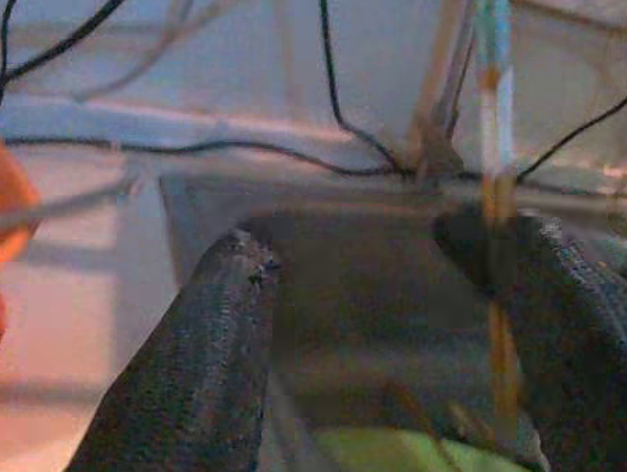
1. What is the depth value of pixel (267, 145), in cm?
Close to 53.4 cm.
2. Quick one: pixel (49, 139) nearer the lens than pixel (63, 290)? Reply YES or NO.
NO
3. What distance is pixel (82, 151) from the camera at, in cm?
Around 46.0 cm.
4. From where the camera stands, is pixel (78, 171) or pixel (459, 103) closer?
Pixel (78, 171), by the look of it.
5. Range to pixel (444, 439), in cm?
It's about 50.7 cm away.
